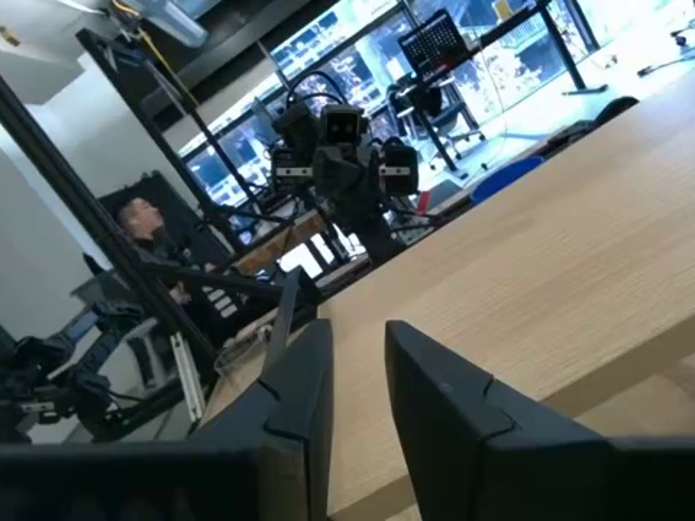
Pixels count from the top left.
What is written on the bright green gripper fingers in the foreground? The gripper fingers are black, with no visible writing.
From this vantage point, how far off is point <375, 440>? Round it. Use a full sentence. Looking through the camera, point <375, 440> is about 0.17 m away.
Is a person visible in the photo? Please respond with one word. Yes
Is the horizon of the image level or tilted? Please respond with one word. Tilted
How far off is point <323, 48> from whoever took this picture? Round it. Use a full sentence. In camera coordinates, point <323, 48> has a depth of 4.35 m.
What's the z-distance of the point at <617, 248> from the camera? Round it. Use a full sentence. The depth at the point at <617, 248> is 0.19 m.
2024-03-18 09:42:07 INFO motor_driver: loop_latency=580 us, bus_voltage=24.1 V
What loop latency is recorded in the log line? The recorded loop latency is 580 us.
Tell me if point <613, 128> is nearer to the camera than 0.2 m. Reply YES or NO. NO.
